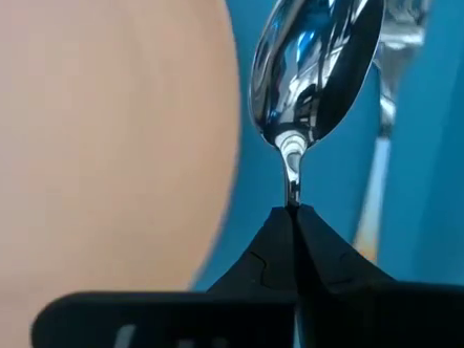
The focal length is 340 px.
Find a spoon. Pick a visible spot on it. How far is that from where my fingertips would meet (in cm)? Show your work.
Where the fingertips would meet: at (282, 224), depth: about 10.9 cm
Spoon: at (317, 44), depth: about 10.1 cm
Ahead = object depth - fingertip depth = 10.1 - 10.9 = -0.8 cm
Right of the fingertips: about 0.9 cm
Down from the fingertips: about -5.4 cm
Straight-line distance = sqrt(ahead^2 + right^2 + down^2) = sqrt((-0.8)^2 + 0.9^2 + (-5.4)^2) = 5.5 cm
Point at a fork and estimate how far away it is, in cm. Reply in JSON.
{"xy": [392, 51], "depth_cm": 14.6}
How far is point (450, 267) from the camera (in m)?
0.154
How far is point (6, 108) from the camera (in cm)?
15.4
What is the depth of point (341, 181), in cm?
15.9
